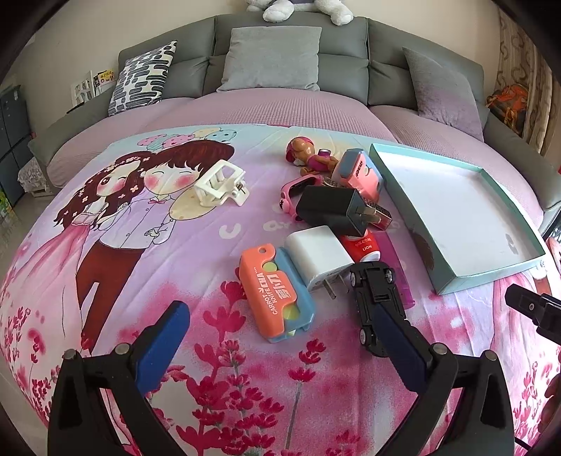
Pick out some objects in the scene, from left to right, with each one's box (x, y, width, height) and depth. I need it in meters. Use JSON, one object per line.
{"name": "white plastic claw clip", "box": [194, 160, 55, 47], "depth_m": 0.207}
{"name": "pink toy watch", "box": [279, 174, 44, 47], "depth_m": 0.224}
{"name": "white power adapter", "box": [284, 226, 70, 65], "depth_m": 0.154}
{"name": "black power adapter", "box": [296, 186, 84, 51], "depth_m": 0.150}
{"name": "red bottle", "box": [339, 230, 41, 32], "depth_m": 0.168}
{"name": "black toy car", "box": [350, 262, 56, 95], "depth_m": 0.139}
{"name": "purple plastic case", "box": [371, 230, 44, 79], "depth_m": 0.174}

